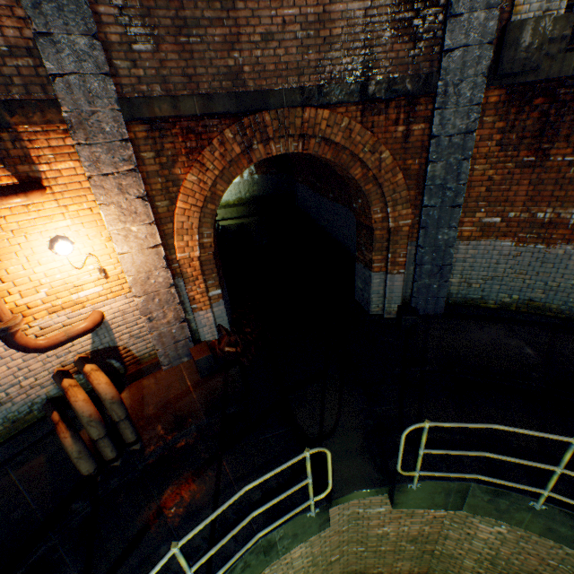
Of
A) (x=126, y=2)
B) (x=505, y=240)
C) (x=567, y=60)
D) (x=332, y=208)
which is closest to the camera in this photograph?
(x=126, y=2)

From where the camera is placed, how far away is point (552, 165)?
4.66 m

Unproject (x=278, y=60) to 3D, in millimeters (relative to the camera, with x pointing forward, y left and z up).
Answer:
(4449, 132, 3511)

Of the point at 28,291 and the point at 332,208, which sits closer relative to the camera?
the point at 28,291

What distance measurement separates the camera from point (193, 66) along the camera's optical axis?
420cm

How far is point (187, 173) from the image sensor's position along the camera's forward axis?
184 inches

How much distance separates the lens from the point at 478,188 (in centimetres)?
516

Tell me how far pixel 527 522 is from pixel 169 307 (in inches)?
242

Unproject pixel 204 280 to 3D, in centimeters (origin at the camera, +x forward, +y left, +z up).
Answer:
(543, 157, 13)

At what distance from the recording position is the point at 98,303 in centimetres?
468

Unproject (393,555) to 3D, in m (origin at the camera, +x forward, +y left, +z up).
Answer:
(5.50, -2.04, -5.15)

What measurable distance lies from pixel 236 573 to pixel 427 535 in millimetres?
3731

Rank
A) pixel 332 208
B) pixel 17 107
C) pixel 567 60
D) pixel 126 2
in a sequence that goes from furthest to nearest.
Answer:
1. pixel 332 208
2. pixel 567 60
3. pixel 126 2
4. pixel 17 107

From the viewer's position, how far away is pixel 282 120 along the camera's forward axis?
185 inches

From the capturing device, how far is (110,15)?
365 cm

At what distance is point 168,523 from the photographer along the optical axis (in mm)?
3707

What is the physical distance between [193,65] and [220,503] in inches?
243

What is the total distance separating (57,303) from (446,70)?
6.86 m

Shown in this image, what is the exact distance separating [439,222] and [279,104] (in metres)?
3.55

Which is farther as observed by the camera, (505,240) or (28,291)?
(505,240)

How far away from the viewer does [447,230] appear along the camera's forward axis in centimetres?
543

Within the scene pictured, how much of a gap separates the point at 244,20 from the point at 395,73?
2.44 metres

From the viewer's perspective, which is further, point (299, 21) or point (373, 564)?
point (373, 564)
